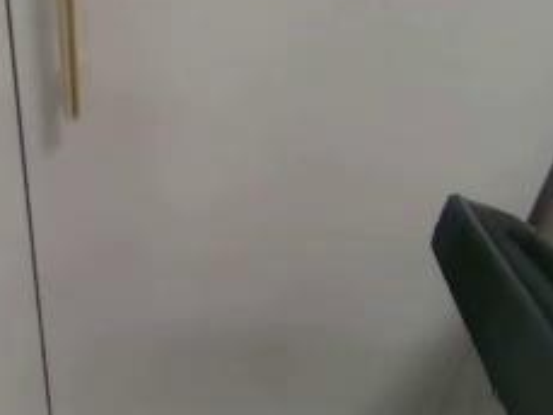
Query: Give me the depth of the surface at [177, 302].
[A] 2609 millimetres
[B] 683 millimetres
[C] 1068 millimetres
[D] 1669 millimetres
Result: [B]
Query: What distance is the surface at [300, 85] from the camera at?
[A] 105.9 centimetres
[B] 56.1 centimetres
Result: [B]
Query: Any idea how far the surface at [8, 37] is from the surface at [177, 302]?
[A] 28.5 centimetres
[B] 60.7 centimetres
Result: [A]
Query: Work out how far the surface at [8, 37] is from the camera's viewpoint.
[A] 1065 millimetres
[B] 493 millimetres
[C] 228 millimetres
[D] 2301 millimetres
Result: [B]
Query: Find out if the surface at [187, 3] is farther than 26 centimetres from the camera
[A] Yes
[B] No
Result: [A]
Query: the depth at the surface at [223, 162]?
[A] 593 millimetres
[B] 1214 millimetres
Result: [A]
